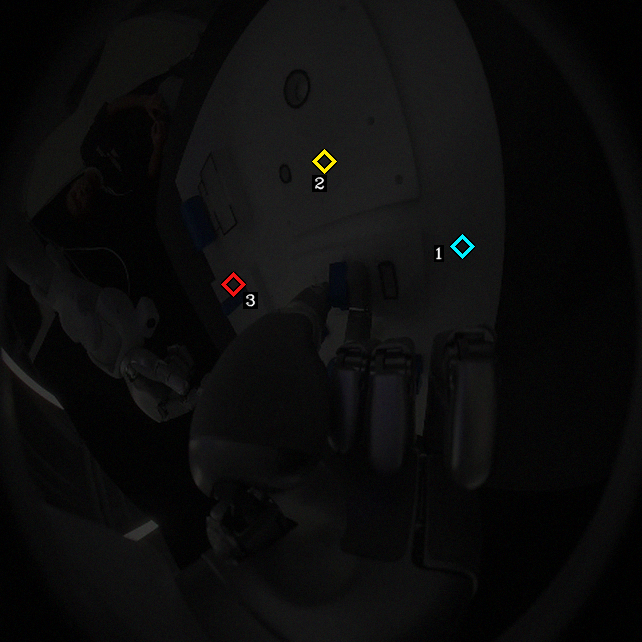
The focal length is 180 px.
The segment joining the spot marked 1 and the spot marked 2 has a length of 3.6in.
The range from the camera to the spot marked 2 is 3.7in.
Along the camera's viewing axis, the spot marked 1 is 3.3in out.
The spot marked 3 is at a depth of 9.0in.
